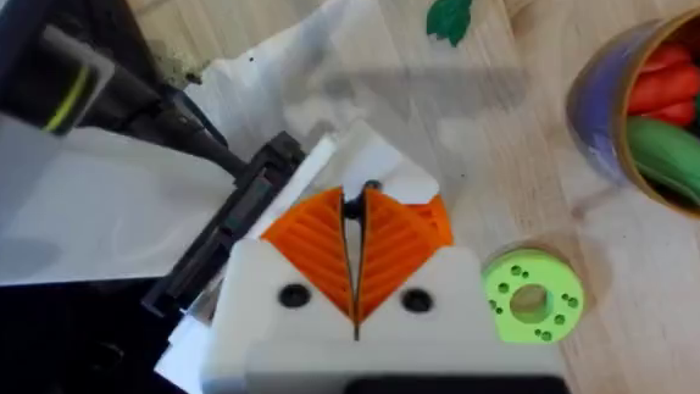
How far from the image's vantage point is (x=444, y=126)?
0.380m

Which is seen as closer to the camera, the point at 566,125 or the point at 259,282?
the point at 259,282

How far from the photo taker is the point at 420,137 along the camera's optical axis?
38.4cm

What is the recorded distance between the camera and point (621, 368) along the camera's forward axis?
0.424m

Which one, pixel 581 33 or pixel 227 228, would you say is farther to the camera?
pixel 581 33

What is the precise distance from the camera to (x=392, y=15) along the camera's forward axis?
36.1cm

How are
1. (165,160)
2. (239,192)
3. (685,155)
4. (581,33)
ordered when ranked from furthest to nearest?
(581,33) > (685,155) > (239,192) > (165,160)

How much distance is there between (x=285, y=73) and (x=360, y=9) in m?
0.082

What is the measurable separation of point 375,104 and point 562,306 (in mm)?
238

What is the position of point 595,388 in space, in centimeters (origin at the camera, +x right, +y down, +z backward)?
(23.3, 18.1, -43.1)

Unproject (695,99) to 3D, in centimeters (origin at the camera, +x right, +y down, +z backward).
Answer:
(23.7, -6.7, -30.7)

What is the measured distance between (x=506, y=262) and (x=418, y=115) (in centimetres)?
14.7

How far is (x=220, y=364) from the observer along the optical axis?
0.112m

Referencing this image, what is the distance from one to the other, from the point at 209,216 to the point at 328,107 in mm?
208

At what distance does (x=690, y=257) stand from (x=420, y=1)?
1.057 ft

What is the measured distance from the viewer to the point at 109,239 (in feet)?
0.526

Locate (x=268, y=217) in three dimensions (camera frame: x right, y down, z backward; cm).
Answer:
(-3.7, 0.9, -20.2)

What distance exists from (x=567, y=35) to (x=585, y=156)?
0.101 meters

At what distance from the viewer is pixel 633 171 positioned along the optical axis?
0.917 ft

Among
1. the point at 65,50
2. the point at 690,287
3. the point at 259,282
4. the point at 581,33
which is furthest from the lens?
the point at 690,287

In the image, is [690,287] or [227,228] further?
[690,287]

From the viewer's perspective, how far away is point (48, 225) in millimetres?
136

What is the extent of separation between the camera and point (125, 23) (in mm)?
369
